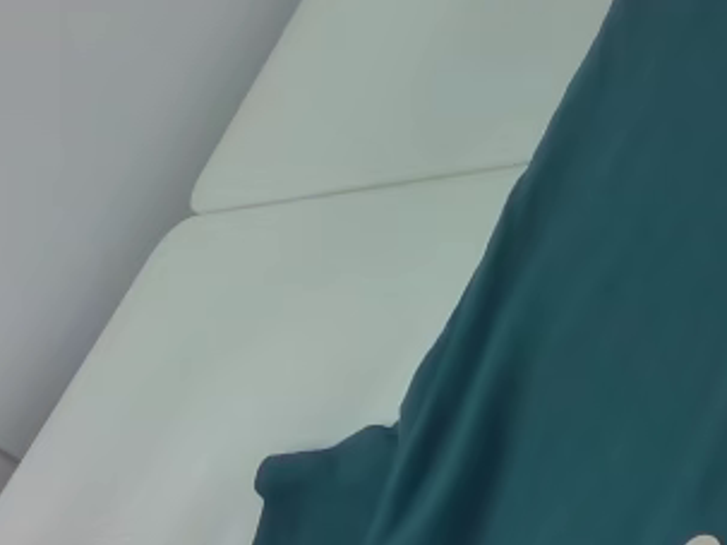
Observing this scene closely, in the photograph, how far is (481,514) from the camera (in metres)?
0.486

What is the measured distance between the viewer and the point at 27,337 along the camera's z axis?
86.0 centimetres

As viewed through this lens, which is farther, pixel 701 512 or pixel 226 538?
pixel 226 538

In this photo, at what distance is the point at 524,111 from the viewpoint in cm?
63.8

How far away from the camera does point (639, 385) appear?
0.470 m

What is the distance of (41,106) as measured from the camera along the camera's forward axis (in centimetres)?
85.8

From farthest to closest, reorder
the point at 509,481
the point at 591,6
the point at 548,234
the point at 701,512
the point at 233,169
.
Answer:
the point at 233,169 > the point at 591,6 > the point at 548,234 > the point at 509,481 > the point at 701,512

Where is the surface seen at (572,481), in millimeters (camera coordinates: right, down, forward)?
(67, 68, 465)

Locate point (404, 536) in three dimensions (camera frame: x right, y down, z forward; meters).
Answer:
(0.014, 0.091, 0.502)

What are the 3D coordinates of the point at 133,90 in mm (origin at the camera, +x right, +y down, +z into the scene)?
(-138, -110, 889)

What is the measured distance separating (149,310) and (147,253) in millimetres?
82

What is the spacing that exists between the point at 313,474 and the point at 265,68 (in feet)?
1.312

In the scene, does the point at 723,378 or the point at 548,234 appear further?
the point at 548,234

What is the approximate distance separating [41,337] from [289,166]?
188 millimetres

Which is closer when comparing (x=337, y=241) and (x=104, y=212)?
(x=337, y=241)

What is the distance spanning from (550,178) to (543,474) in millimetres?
148

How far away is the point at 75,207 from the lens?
0.871 meters

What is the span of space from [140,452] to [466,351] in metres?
0.240

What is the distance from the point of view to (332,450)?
0.583m

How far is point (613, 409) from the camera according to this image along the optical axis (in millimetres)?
472

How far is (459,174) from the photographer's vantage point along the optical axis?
651 mm

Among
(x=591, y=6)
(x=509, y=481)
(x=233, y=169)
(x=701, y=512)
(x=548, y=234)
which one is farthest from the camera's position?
(x=233, y=169)

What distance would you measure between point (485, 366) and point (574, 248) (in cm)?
5.6
